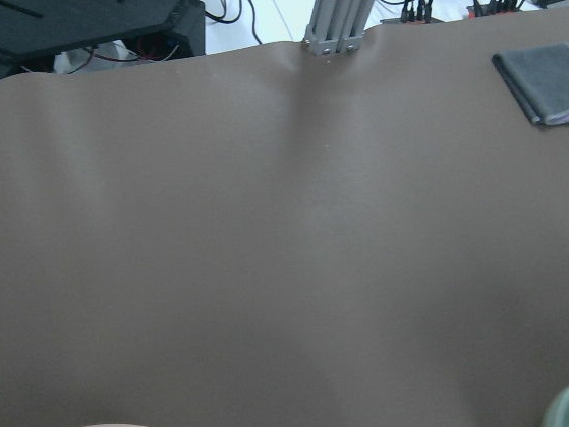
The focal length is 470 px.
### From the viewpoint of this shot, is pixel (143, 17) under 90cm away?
yes

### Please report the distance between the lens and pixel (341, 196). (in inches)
roughly 19.6in

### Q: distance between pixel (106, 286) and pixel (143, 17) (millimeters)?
roughly 314mm

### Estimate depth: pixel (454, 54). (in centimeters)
roughly 62.4cm

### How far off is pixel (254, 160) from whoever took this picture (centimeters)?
roughly 50.3cm

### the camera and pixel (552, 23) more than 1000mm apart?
no

